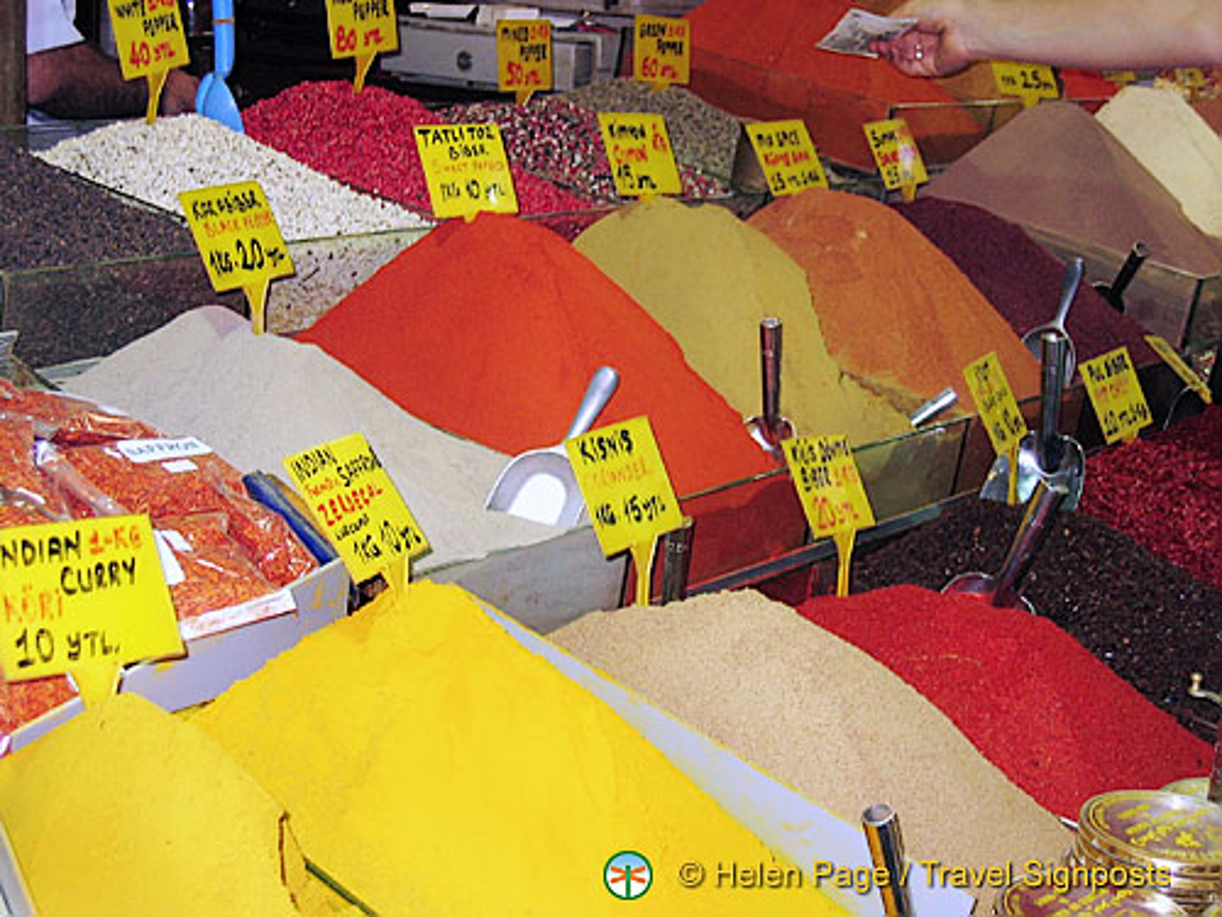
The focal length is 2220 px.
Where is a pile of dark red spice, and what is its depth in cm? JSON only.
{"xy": [1020, 695], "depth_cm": 191.9}
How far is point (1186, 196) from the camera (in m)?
3.31
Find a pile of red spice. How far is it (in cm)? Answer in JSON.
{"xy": [529, 350], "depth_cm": 223.2}
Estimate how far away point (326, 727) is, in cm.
168.4
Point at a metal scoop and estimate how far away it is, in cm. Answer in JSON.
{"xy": [1044, 441], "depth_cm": 241.7}
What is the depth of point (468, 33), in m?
3.32
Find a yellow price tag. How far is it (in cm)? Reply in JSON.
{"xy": [626, 492], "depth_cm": 198.5}
